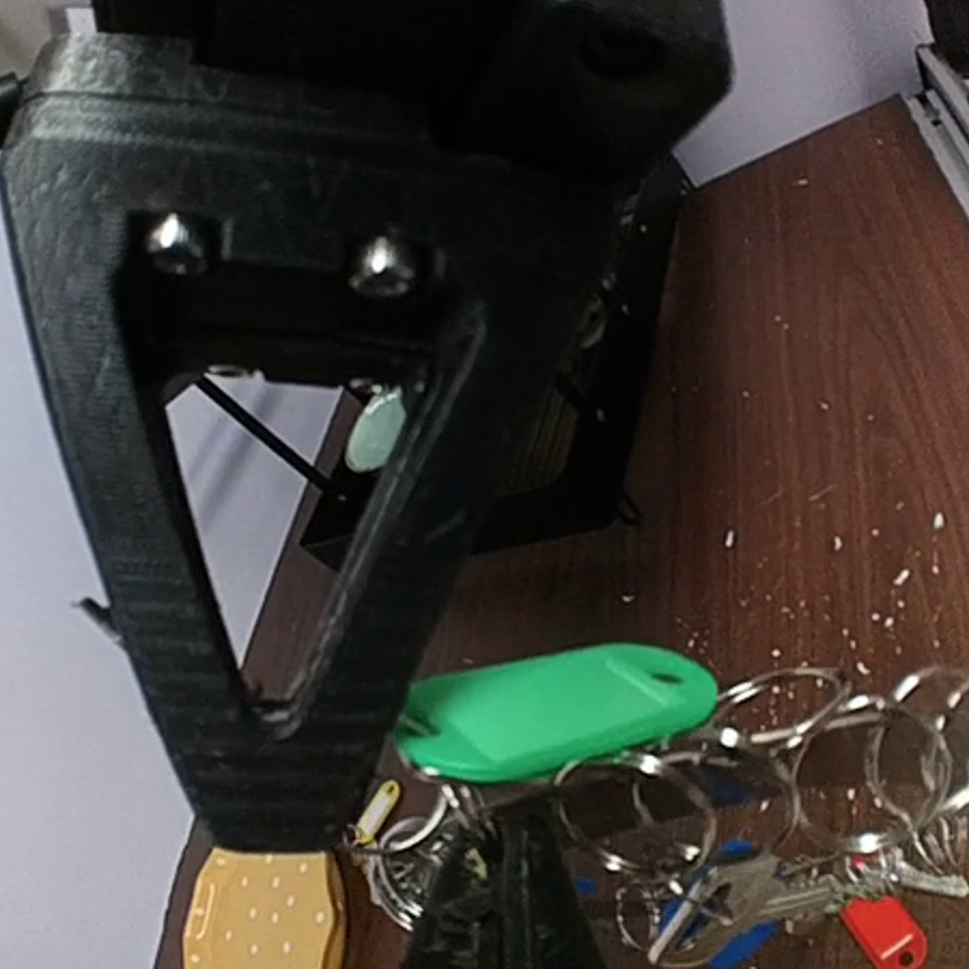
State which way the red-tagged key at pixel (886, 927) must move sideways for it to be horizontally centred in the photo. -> Left
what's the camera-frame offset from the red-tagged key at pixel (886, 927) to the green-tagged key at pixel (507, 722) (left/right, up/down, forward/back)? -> Left 0.149 m / up 0.142 m / back 0.122 m
